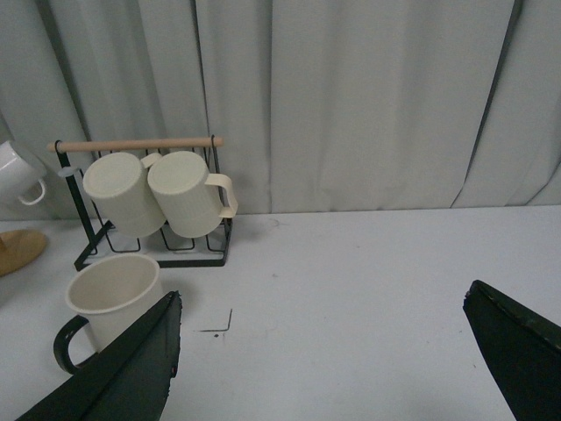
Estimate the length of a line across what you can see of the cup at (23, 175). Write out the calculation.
Real size ≈ 8.4 cm
Edges: (23, 146), (23, 203)
Size in the image = 203 - 146 = 57 px
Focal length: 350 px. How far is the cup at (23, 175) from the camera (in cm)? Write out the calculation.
Depth = focal length · real size / size in the image = 350 · 8.4 / 57 = 51.6 cm
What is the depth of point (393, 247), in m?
0.553
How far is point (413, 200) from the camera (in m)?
0.633
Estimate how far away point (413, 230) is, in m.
0.593
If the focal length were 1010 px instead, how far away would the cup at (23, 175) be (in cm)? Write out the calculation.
Depth = focal length · real size / size in the image = 1010 · 8.4 / 57 = 148.8 cm
